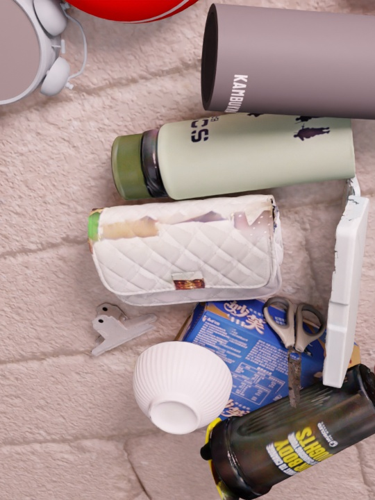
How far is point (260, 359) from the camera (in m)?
0.74
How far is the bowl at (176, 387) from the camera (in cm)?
72.9
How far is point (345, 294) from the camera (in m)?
0.62
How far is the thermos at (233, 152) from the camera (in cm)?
61.9
